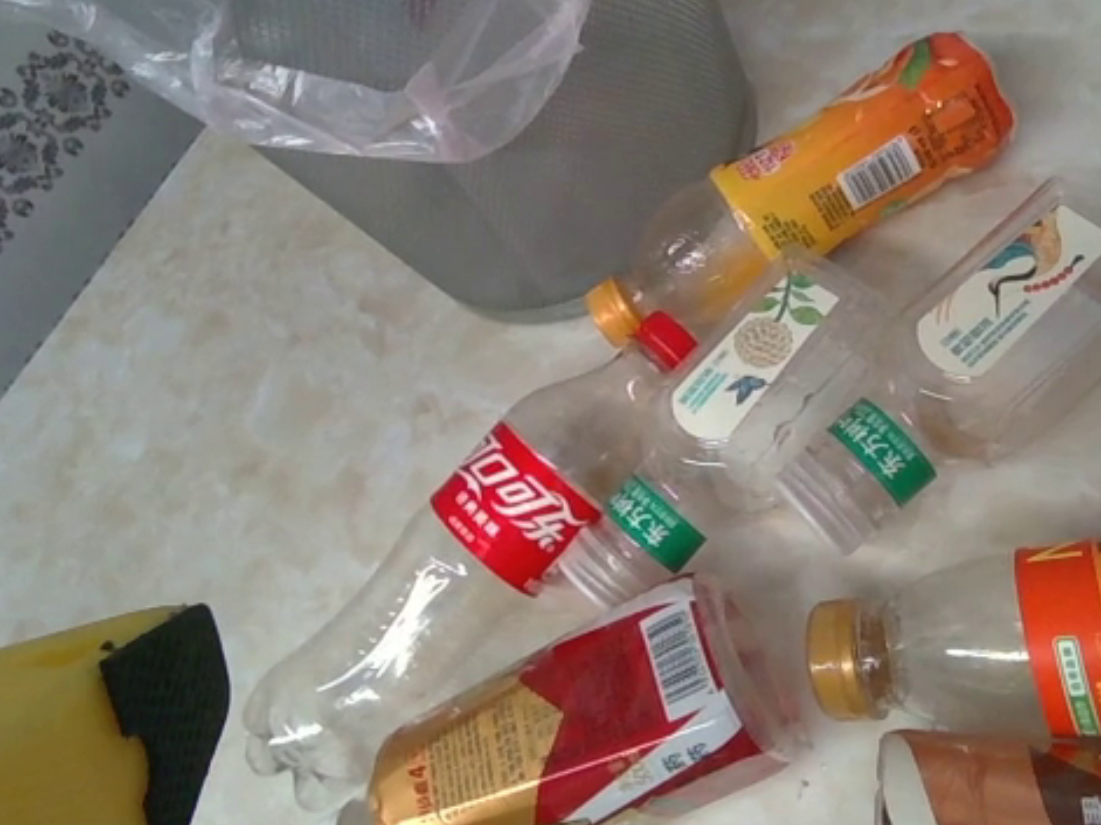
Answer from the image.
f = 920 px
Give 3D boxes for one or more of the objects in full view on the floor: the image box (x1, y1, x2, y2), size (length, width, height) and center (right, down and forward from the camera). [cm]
- orange label bottle: [711, 33, 1015, 257], [12.1, 4.5, 6.4], [14.2, -10.3, 38.6] cm

